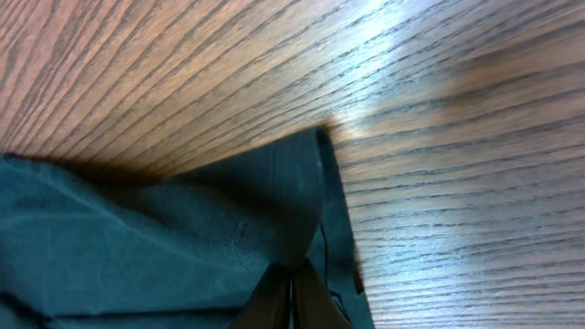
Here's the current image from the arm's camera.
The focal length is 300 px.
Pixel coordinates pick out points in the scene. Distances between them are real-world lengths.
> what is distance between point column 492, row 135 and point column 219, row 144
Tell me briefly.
About 5 in, straight-line.
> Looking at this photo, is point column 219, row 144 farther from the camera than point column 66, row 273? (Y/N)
N
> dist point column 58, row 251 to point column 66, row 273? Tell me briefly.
Somewhere around 1 in.
